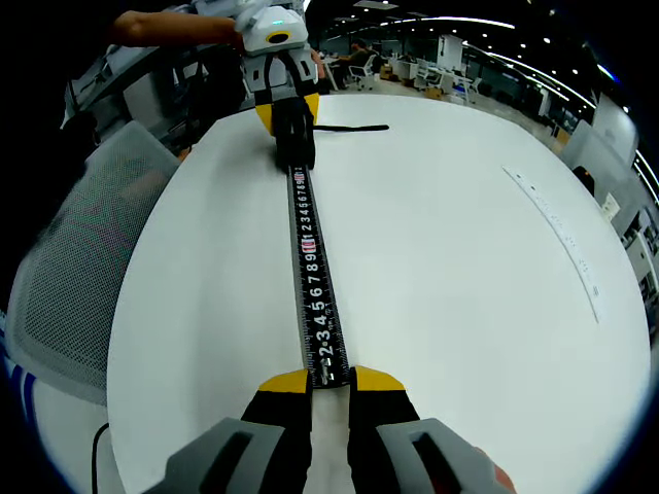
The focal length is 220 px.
Which sits closer to the camera, the surface at (x=485, y=380) or the surface at (x=425, y=157), in this frame? Reply in plain English. Depth-wise, of the surface at (x=485, y=380) and the surface at (x=425, y=157), the nearer is the surface at (x=485, y=380).
What distance separates the blade at (x=312, y=277) from the camera? [cm] Reply in plain English. In camera coordinates, the blade at (x=312, y=277) has a depth of 15.7 cm.
Is the surface at (x=258, y=178) more remote from the camera than the surface at (x=222, y=295)? yep
Measure the surface at (x=362, y=385) to the blade at (x=312, y=277), straight line. [cm] Reply in plain English. The distance separating the surface at (x=362, y=385) and the blade at (x=312, y=277) is roughly 8.7 cm.
